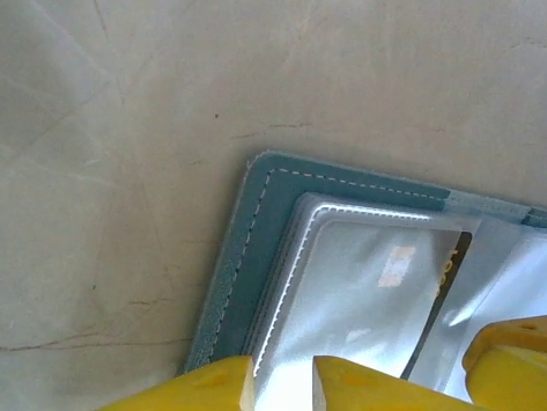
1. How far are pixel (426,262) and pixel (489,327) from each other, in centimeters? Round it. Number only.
3
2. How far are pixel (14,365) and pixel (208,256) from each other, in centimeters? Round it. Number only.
4
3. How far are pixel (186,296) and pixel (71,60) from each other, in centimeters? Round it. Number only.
5
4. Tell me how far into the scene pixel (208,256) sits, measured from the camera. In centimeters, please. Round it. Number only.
9
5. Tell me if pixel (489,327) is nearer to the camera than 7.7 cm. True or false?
false
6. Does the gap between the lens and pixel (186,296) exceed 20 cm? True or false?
false
